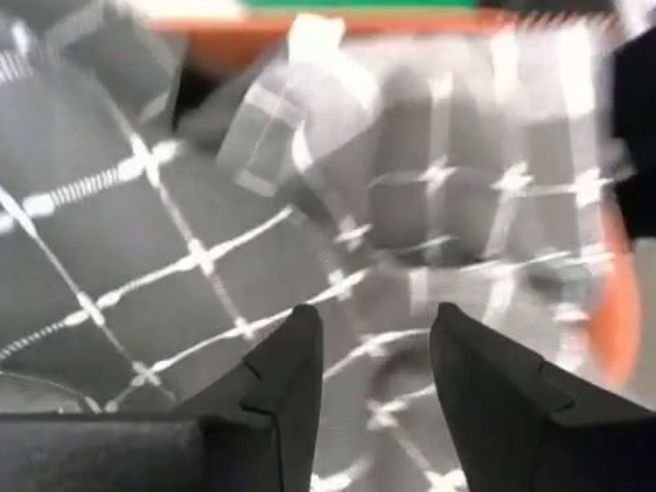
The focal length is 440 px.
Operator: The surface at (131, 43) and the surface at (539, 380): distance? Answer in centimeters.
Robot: Around 15.3 centimeters
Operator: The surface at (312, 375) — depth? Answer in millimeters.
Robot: Around 83 millimeters
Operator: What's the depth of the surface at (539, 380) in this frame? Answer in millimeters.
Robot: Around 66 millimeters
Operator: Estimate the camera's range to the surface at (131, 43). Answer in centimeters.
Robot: Around 14.6 centimeters
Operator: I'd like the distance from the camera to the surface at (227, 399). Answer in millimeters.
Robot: Around 61 millimeters
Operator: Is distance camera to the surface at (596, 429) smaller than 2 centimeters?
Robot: No
